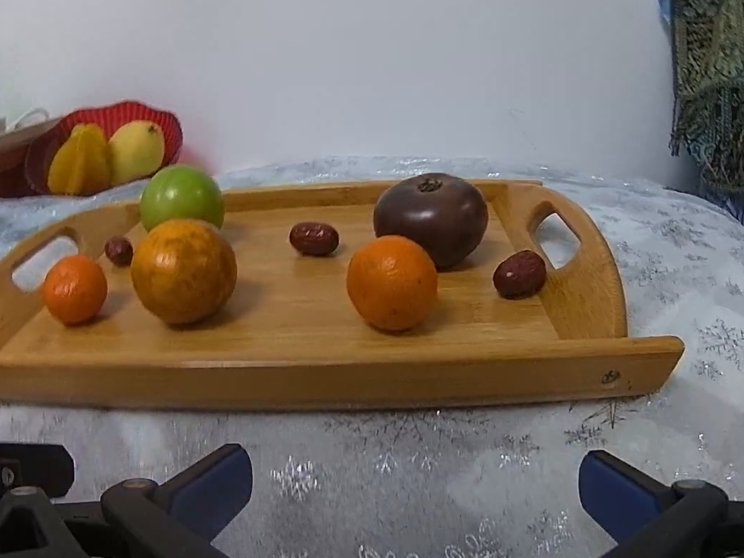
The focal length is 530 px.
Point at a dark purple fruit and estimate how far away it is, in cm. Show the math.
Position in the image: (441, 211)
Edges: (386, 189), (481, 240)
Apparent size = sqrt((481 - 386)^2 + (240 - 189)^2) = 108 px
Actual size: about 6.3 cm
Distance = focal length * actual size / apparent size = 530 * 6.3 / 108 = 30.9 cm
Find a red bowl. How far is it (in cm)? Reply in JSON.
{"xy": [137, 108], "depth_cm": 64.5}
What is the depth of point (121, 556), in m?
0.075
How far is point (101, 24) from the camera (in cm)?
61.1
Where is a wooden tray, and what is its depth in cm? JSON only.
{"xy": [219, 361], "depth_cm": 19.3}
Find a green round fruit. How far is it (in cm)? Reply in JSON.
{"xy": [180, 192], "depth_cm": 31.0}
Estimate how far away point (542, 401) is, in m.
0.209
